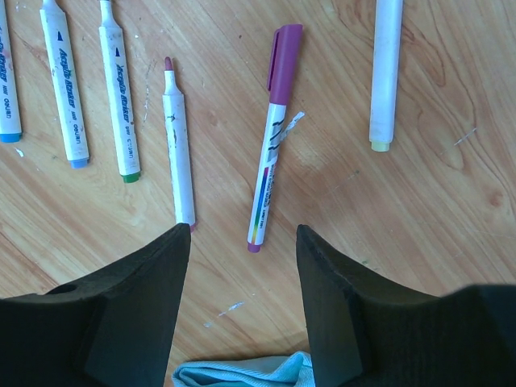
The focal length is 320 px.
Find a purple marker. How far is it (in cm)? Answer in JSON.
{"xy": [287, 36], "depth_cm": 16.5}
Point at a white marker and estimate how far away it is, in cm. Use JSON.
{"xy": [54, 23], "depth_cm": 17.6}
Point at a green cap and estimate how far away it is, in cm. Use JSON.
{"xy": [133, 177], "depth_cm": 20.6}
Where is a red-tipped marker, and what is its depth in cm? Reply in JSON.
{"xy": [169, 68], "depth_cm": 18.0}
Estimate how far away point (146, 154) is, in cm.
20.8
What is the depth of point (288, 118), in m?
0.190
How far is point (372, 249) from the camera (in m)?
0.215
